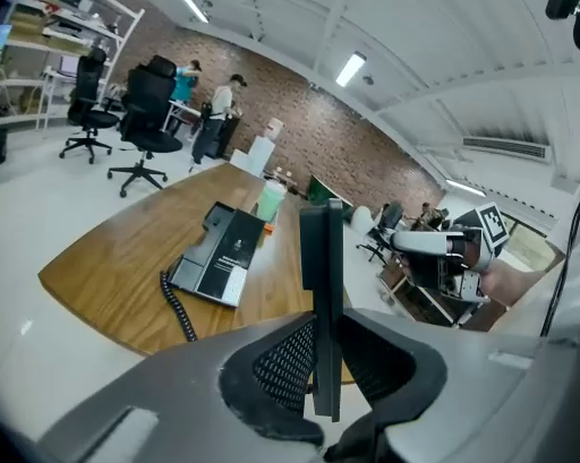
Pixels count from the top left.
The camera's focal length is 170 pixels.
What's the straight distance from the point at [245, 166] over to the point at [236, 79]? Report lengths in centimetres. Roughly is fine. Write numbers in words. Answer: One hundred fifty-one centimetres.
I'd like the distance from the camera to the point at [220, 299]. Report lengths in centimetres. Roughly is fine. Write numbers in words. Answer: Twenty-five centimetres.
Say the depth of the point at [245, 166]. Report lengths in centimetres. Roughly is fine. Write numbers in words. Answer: Three hundred eleven centimetres.
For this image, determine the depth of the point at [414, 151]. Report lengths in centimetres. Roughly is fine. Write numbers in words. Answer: Three hundred thirteen centimetres.
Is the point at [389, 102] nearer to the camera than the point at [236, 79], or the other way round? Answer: The point at [236, 79].
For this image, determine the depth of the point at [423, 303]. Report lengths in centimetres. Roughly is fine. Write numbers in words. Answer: One hundred fifty-two centimetres.
